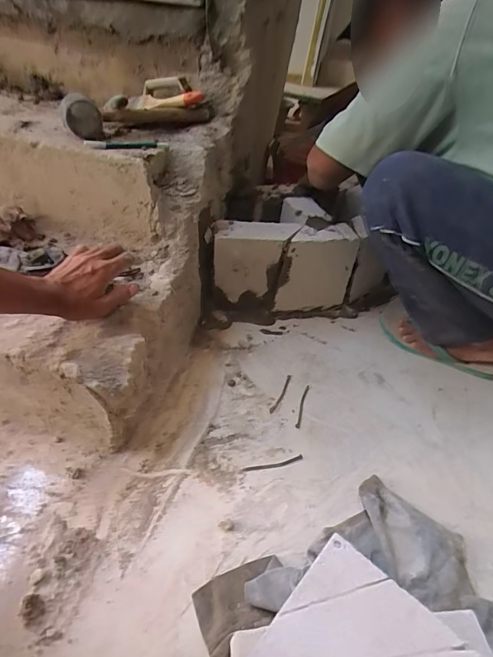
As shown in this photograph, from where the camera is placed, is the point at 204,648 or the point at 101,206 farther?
the point at 101,206

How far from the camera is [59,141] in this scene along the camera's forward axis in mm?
736

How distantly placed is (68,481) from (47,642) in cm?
19.3

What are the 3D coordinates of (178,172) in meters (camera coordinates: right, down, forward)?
(-0.130, -0.297, 0.746)

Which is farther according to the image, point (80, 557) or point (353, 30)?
point (353, 30)

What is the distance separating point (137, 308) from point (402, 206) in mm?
438

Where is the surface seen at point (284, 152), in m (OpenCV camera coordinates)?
(0.113, -0.528, 1.177)

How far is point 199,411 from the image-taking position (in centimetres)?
69.6

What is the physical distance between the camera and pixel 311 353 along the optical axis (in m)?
0.827

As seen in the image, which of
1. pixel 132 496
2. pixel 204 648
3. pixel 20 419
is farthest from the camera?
pixel 20 419

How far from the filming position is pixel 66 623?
1.506 ft

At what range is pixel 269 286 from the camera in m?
0.864

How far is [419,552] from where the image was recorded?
544mm

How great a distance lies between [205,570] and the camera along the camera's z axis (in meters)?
0.513

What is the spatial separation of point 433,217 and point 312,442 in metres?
0.404

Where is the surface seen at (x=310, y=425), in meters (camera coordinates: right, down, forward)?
(0.113, 0.171, 0.693)

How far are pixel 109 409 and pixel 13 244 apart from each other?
0.390 metres

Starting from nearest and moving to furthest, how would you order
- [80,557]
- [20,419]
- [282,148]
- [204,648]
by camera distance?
[204,648] → [80,557] → [20,419] → [282,148]

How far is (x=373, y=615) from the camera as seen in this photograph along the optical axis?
14.23 inches

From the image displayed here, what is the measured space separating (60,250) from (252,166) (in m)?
0.536

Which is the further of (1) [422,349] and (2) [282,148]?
(2) [282,148]

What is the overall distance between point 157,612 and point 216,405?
313 millimetres

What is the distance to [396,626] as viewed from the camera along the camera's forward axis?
1.167ft
